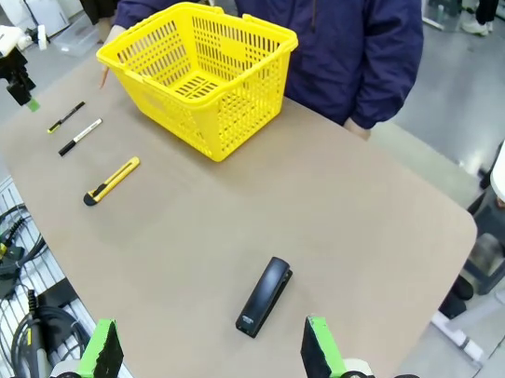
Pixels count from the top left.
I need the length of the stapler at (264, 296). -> 117 mm
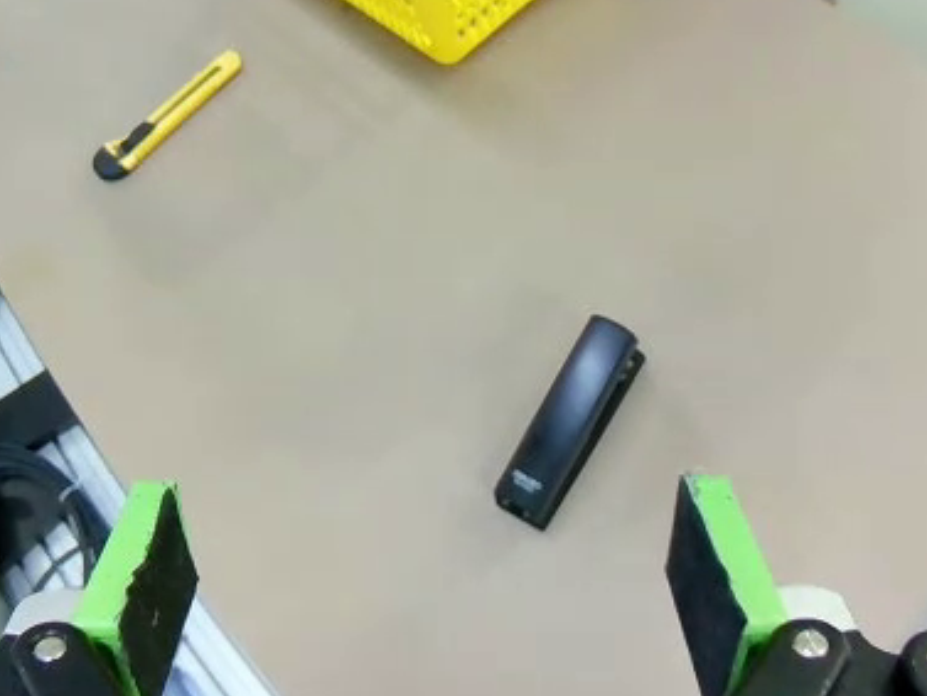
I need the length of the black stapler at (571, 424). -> 115 mm
